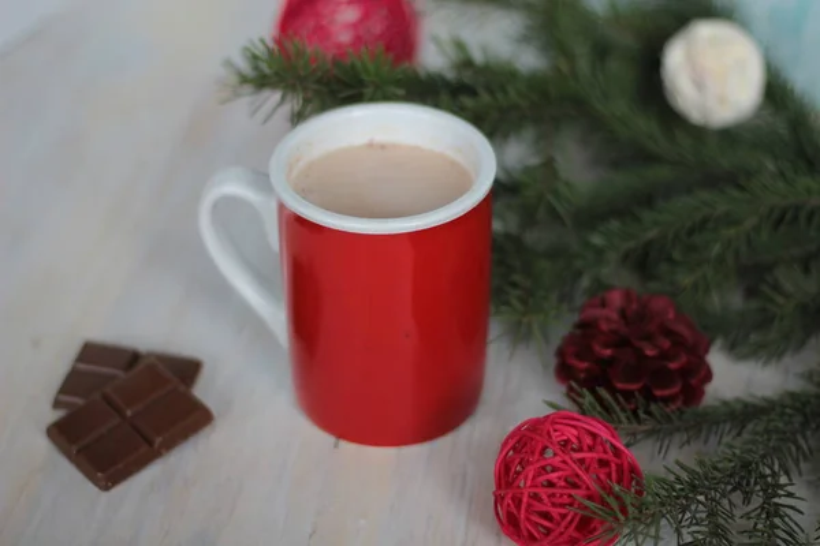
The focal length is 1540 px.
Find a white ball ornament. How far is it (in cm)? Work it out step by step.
Position in the image: (714, 74)
Endpoints: (689, 23), (738, 122)
Apparent size = √((738 − 689)² + (122 − 23)²) = 110 px
Physical size ≈ 4.3 cm
Distance from the camera = focal length × physical size ÷ apparent size = 1540 × 4.3 ÷ 110 = 60.2 cm
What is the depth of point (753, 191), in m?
0.603
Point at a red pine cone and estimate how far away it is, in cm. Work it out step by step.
Position in the image: (636, 351)
Endpoints: (567, 335), (711, 369)
Apparent size = √((711 − 567)² + (369 − 335)²) = 148 px
Physical size ≈ 5.6 cm
Distance from the camera = focal length × physical size ÷ apparent size = 1540 × 5.6 ÷ 148 = 58.3 cm
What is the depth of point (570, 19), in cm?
64.8
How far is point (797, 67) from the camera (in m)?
0.754
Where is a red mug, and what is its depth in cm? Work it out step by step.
Position in the image: (372, 280)
Endpoints: (331, 111), (410, 441)
Apparent size = √((410 − 331)² + (441 − 111)²) = 339 px
Physical size ≈ 12.4 cm
Distance from the camera = focal length × physical size ÷ apparent size = 1540 × 12.4 ÷ 339 = 56.3 cm
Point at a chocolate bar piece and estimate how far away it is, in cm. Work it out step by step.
Position in the image: (129, 425)
Endpoints: (64, 455), (193, 395)
Apparent size = √((193 − 64)² + (455 − 395)²) = 142 px
Physical size ≈ 5.4 cm
Distance from the camera = focal length × physical size ÷ apparent size = 1540 × 5.4 ÷ 142 = 58.6 cm
